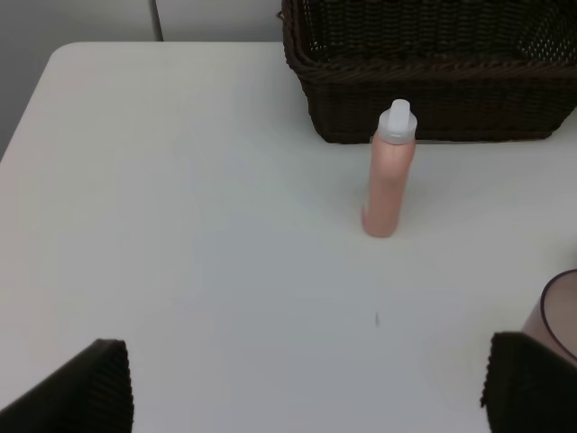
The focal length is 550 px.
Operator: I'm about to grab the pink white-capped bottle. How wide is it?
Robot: 0.028 meters
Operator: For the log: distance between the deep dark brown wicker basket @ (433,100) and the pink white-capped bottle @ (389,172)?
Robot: 0.121 meters
